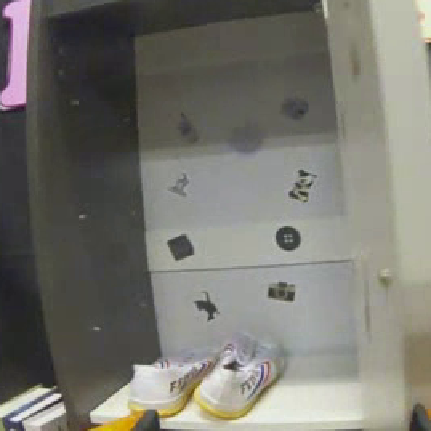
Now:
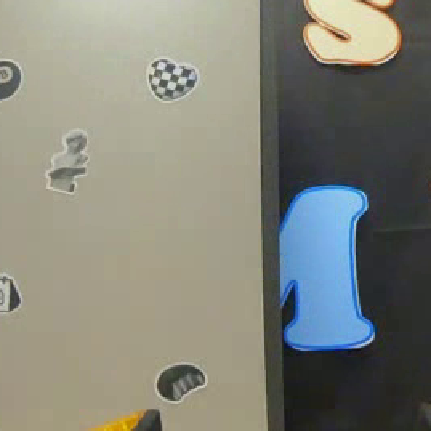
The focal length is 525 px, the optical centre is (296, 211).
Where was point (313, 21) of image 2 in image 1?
[383, 2]
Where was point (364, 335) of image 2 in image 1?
out of view
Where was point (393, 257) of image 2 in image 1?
out of view
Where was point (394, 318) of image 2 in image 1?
out of view
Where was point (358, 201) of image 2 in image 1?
out of view
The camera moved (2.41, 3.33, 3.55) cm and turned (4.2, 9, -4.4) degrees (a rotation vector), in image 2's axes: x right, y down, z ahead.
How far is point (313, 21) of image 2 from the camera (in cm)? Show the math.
Match in image 1: (383, 2)
Lens distortion: too large to triangulate
Depth ≈ 96.9 cm
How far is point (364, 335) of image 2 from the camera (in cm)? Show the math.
Match in image 1: out of view, so can't triangulate
Depth ≈ 88.6 cm
